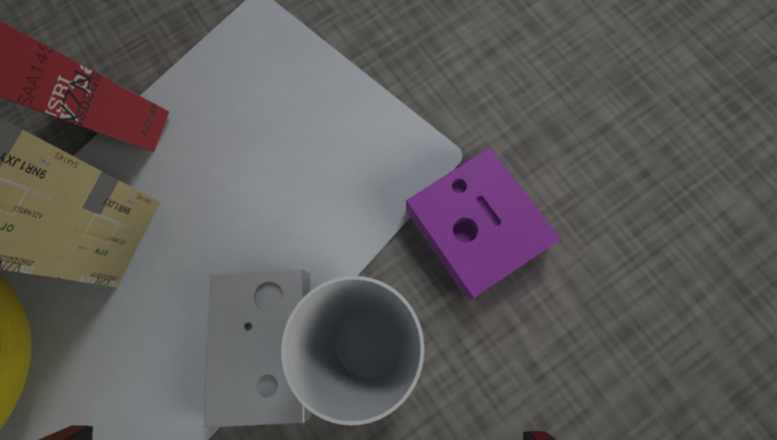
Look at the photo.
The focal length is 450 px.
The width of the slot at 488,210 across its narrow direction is 0.5 centimetres.
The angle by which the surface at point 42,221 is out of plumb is 0°.
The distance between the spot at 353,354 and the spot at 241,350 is 6.9 centimetres.
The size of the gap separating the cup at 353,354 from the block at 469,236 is 4.1 centimetres.
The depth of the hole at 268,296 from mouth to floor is 0.4 centimetres.
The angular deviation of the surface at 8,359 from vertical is 3°.
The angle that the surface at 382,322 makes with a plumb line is 90°.
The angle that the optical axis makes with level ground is 76°.
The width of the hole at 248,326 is 0.5 centimetres.
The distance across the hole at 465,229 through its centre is 1.6 centimetres.
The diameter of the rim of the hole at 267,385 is 1.3 centimetres.
